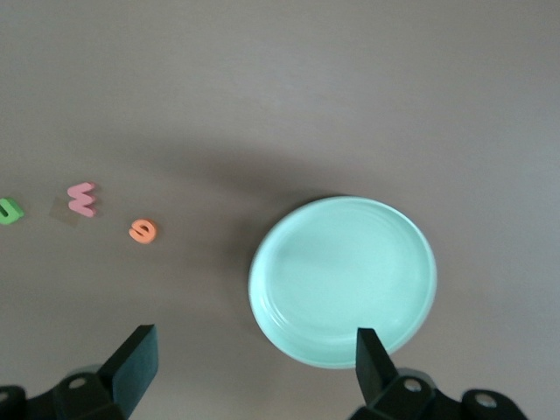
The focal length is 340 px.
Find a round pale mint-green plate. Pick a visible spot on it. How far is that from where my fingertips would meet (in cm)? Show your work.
Where the fingertips would meet: at (259, 334), depth ~ 16.4 cm
Round pale mint-green plate: at (345, 264), depth ~ 37.6 cm
Forward = object depth - fingertip depth = 37.6 - 16.4 = 21.2 cm
Right of the fingertips ~ 8.1 cm
Down from the fingertips ~ -0.1 cm
Distance = sqrt(forward**2 + right**2 + down**2) = sqrt(21.2**2 + 8.1**2 + (-0.1)**2) = 22.7 cm
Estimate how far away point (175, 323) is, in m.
0.393
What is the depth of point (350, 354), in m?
0.390
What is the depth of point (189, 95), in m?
0.331
